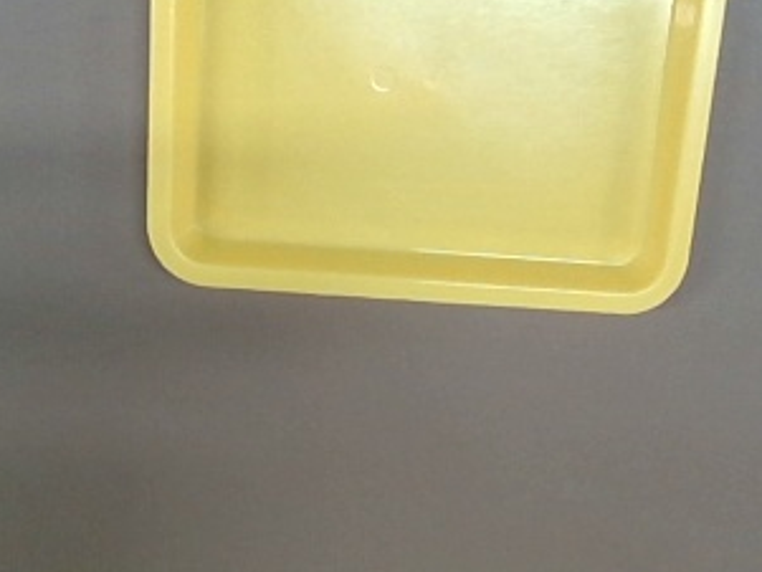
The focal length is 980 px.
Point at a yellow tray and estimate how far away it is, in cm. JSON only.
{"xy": [436, 59], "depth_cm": 60.0}
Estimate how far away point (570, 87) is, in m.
0.605
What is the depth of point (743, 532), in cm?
67.6
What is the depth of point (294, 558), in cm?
67.6
